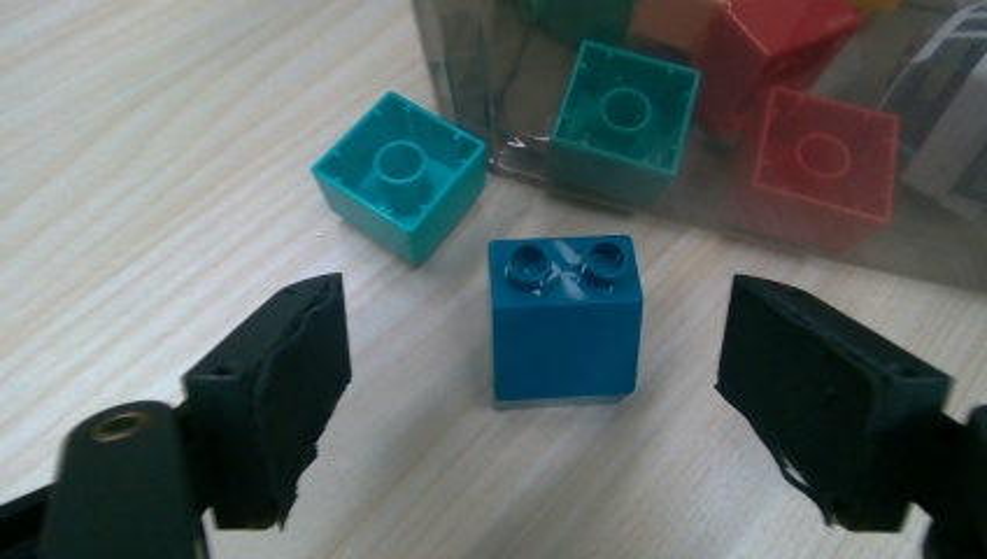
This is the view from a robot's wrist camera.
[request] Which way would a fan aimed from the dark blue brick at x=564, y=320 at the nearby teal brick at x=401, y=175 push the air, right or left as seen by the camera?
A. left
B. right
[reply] A
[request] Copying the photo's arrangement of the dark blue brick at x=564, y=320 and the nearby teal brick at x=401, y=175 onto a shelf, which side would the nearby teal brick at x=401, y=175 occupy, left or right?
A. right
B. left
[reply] B
